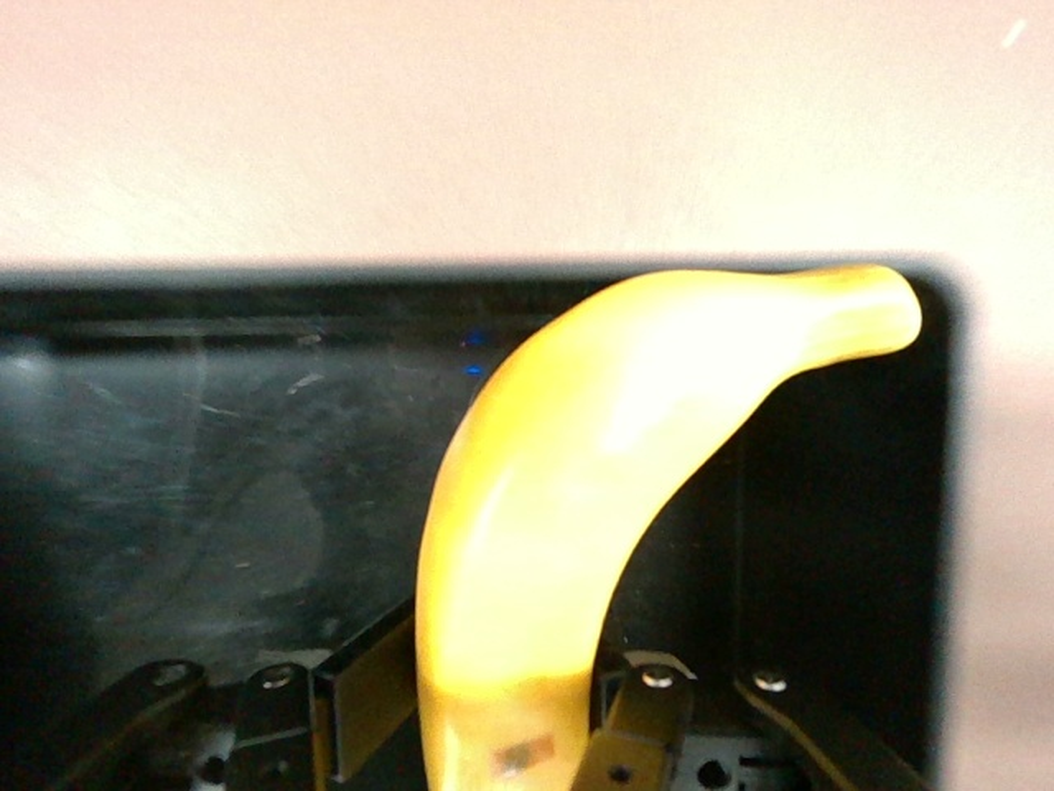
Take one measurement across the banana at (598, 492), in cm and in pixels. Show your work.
Real size ~ 9.7 cm
Edges: (421, 722), (768, 274)
Size in pixels = sqrt((768 - 421)**2 + (722 - 274)**2) = 567 px
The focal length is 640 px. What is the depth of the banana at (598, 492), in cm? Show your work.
Depth = focal length * real size / size in pixels = 640 * 9.7 / 567 = 10.9 cm
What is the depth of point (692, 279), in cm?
10.5
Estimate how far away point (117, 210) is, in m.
0.208
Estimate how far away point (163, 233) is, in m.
0.210
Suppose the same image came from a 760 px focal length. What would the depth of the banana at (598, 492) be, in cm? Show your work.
Depth = focal length * real size / size in pixels = 760 * 9.7 / 567 = 13.0 cm
